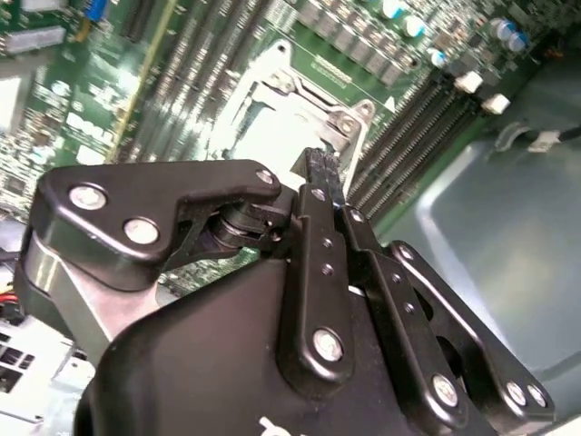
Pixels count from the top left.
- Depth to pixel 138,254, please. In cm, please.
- 7 cm.
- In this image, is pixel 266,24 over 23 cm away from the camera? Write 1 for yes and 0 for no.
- 0
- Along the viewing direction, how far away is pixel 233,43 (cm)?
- 18 cm.
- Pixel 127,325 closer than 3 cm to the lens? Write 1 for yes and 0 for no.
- 0
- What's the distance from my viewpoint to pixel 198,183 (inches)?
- 4 in.
